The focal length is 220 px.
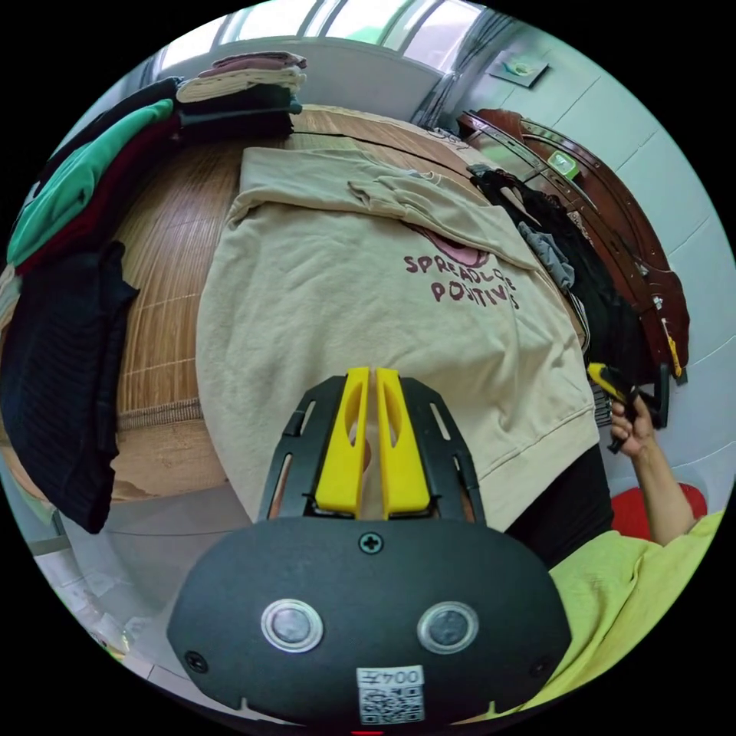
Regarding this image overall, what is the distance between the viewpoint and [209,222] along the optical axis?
0.459 meters

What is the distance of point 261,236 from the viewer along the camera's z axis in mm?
424
